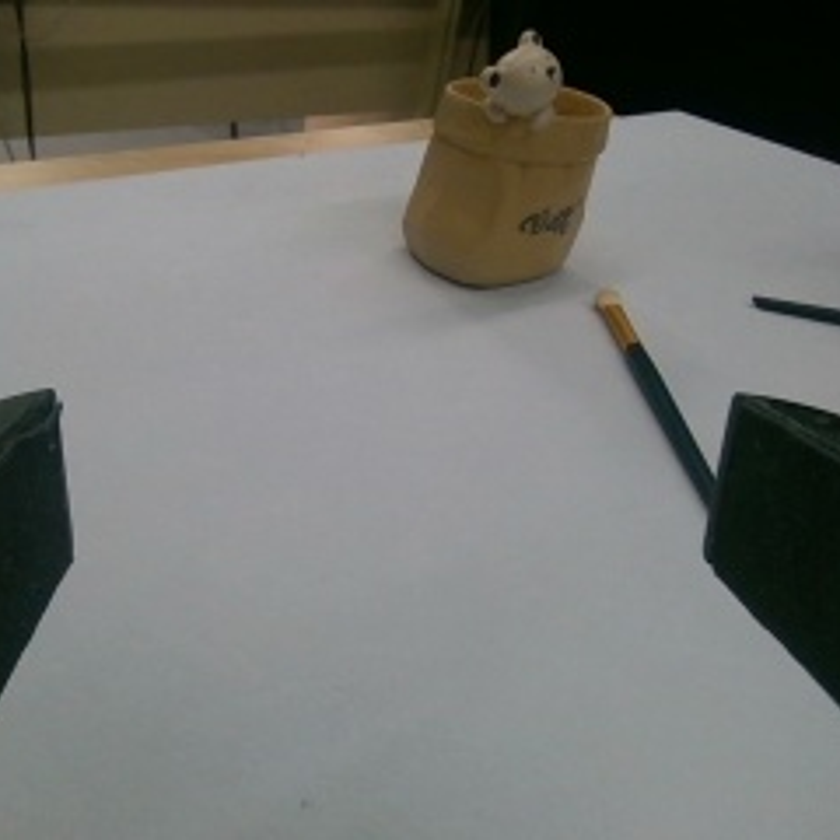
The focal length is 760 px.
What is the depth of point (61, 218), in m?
0.37
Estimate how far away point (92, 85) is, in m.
1.51
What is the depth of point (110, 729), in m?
0.17
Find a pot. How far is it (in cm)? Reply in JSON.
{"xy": [509, 194], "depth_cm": 32.4}
